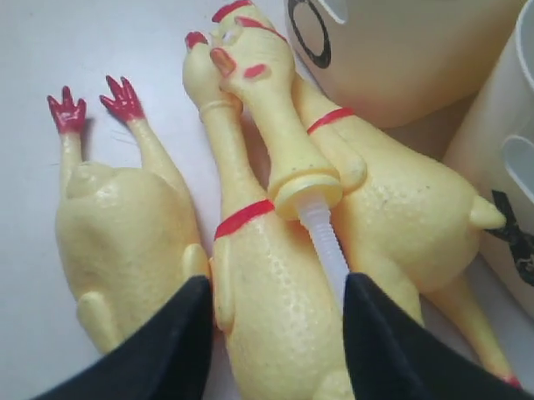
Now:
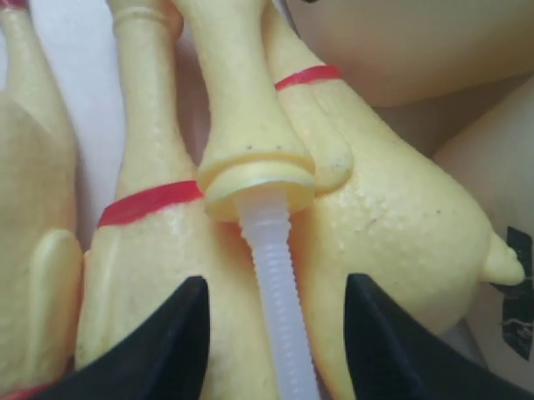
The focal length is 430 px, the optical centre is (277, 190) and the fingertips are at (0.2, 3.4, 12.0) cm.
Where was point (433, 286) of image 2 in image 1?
[433, 236]
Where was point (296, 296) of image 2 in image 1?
[339, 251]
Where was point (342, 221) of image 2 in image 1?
[366, 205]
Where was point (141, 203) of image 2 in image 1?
[238, 219]
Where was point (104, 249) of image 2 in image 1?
[221, 250]
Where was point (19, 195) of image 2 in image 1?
[169, 224]
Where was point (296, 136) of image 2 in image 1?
[323, 157]
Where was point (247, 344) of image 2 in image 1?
[317, 290]
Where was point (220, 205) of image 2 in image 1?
[283, 206]
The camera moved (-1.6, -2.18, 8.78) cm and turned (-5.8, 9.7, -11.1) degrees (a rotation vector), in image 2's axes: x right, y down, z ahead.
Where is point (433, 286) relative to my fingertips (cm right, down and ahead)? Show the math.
In image 1: (433, 236)
Lens distortion: small
With the camera's turn undone = (433, 236) rotated by (5.8, -9.7, 11.1) degrees = (347, 212)
Shift in x = 347 - 433 = -86 px
Pixels from centre = 347 - 277 = 70 px
Depth = (focal length * move right - pixels from centre * move ahead) / shift = (430 * (-1.6) - 70 * 8.78) / (-86) = (-688 - 614.6) / (-86) = -1302.6 / (-86) = 15.1 cm
Right of the camera = (x - centre x) * depth / focal length = (433 - 277) * 15.1 / 430 = 5.5 cm
Down from the camera = (y - centre y) * depth / focal length = (286 - 190) * 15.1 / 430 = 3.4 cm
Offset = (right, down, depth) - fingertips = (5.5, 3.4, 15.1) - (0.2, 3.4, 12.0) = (5.3, 0.0, 3.1) cm
Between the fingers? no
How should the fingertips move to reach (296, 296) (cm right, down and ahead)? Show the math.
In image 1: (339, 251)
Lens distortion: small
With the camera's turn undone = (339, 251) rotated by (5.8, -9.7, 11.1) degrees = (257, 211)
Shift in y = 211 - 296 = -85 px
Pixels from centre = 211 - 190 = 21 px
Depth = (focal length * move down - pixels from centre * move ahead) / shift = (430 * (-2.18) - 21 * 8.78) / (-85) = (-937.4 - 184.38) / (-85) = -1121.78 / (-85) = 13.2 cm
Right of the camera = (x - centre x) * depth / focal length = (296 - 277) * 13.2 / 430 = 0.6 cm
Down from the camera = (y - centre y) * depth / focal length = (296 - 190) * 13.2 / 430 = 3.3 cm
Offset = (right, down, depth) - fingertips = (0.6, 3.3, 13.2) - (0.2, 3.4, 12.0) = (0.4, -0.1, 1.2) cm
Between the fingers? maybe
